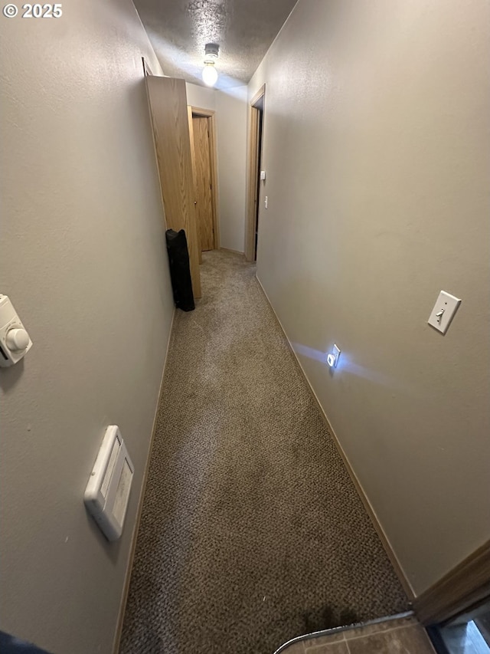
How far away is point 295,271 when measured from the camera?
6.75 ft

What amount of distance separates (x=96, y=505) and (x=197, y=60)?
3.86 metres

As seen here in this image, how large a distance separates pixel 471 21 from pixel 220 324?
224cm

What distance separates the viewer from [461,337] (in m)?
0.73

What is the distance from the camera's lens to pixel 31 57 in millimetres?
598

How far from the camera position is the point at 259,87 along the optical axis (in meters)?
2.83

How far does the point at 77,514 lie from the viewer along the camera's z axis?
0.68 m

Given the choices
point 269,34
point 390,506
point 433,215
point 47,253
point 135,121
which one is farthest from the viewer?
point 269,34

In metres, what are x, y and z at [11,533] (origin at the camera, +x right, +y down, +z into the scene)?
(-0.42, 0.37, 0.46)

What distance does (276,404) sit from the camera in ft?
5.75

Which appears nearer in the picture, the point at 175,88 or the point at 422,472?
the point at 422,472

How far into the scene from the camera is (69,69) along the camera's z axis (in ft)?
2.54

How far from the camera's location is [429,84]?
0.77 m

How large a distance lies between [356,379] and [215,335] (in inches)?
56.5

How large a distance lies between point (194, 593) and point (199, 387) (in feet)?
3.52

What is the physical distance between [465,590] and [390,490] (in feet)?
1.07

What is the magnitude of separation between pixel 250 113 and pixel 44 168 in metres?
3.62

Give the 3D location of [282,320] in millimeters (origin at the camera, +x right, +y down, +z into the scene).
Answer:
(367, -59, 2482)

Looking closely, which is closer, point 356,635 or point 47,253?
point 47,253

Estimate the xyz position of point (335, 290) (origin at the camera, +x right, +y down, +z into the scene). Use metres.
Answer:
(0.51, -0.20, 1.43)

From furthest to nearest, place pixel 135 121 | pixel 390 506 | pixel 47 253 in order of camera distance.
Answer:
pixel 135 121
pixel 390 506
pixel 47 253

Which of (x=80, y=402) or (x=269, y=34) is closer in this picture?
(x=80, y=402)

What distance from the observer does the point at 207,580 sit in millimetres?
999
